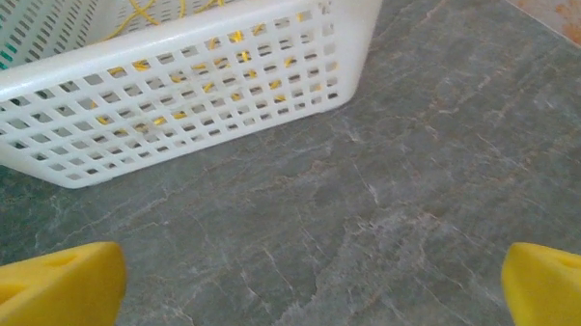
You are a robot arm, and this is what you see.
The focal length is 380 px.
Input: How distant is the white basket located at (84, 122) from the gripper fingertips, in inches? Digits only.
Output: 5.8
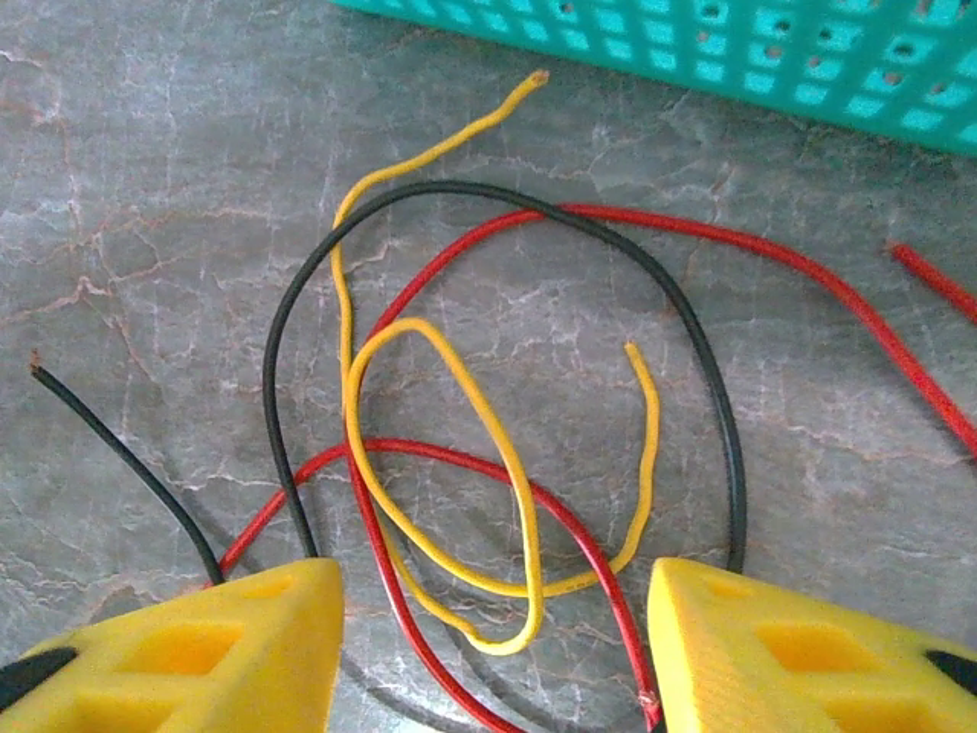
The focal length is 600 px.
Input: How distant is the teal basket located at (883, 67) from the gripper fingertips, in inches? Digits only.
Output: 4.3
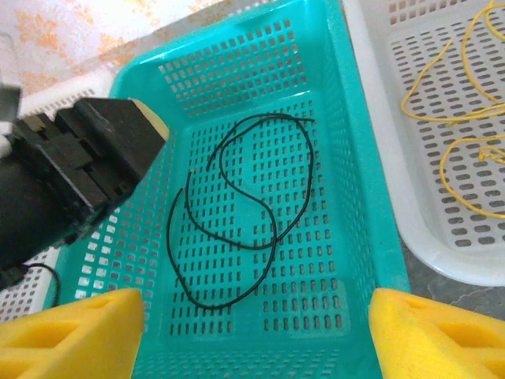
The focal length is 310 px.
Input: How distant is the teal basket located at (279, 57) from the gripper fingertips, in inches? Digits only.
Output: 12.4
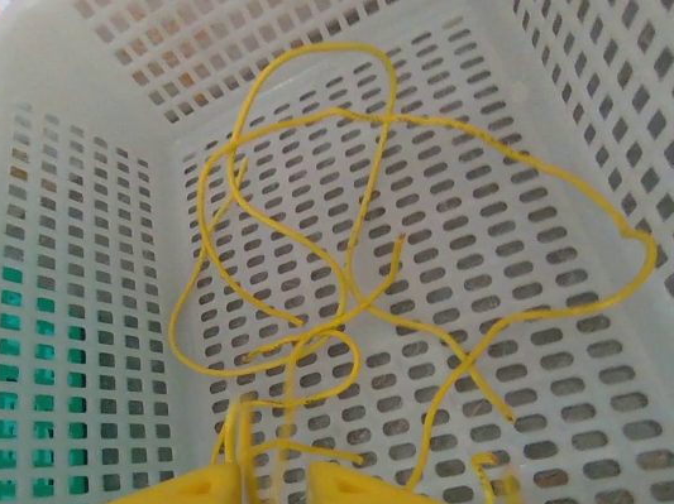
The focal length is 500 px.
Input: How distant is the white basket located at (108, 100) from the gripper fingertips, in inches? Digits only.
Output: 9.4
